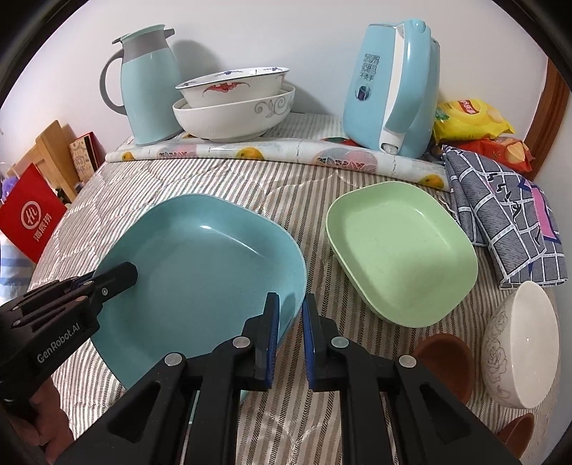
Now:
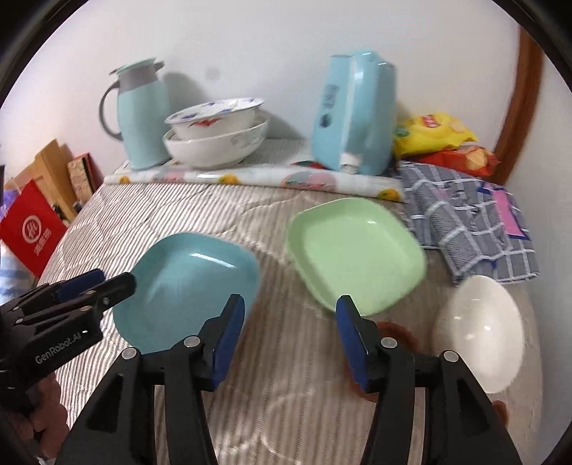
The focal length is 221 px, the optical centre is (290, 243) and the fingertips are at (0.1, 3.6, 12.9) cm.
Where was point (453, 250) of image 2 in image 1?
[503, 251]
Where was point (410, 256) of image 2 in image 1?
[462, 253]
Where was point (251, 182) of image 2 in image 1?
[275, 158]
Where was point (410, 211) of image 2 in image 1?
[454, 201]
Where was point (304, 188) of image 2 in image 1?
[339, 167]
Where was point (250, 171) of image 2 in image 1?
[275, 145]
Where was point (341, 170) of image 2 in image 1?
[381, 150]
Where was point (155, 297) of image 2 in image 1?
[163, 287]
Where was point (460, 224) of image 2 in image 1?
[510, 222]
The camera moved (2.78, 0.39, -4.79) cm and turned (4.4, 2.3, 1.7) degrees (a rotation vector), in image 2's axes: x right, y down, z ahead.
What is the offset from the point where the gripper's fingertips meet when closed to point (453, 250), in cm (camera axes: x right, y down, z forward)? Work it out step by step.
Same point in image 1: (503, 251)
Lens distortion: too large to triangulate
Depth by eye: about 19.9 cm
Right of the camera: about 18.4 cm
Down from the camera: about 0.8 cm
From the fingertips = (right, down, depth) - fingertips = (18.4, 0.8, 19.9) - (0.1, 3.6, 12.9) = (18.3, -2.8, 7.0) cm
Would closing now pinch that exact spot? no
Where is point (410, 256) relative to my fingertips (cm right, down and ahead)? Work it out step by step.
Same point in image 1: (462, 253)
Lens distortion: too large to triangulate
Depth by eye: about 22.7 cm
Right of the camera: about 13.8 cm
Down from the camera: about 1.4 cm
From the fingertips = (right, down, depth) - fingertips = (13.8, 1.4, 22.7) - (0.1, 3.6, 12.9) = (13.7, -2.2, 9.8) cm
Would closing now pinch that exact spot? no
